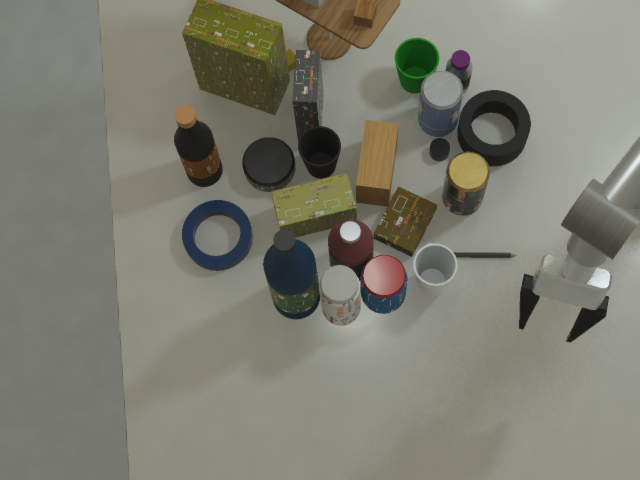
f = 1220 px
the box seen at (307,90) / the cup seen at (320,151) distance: 0.5 feet
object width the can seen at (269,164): 0.3 feet
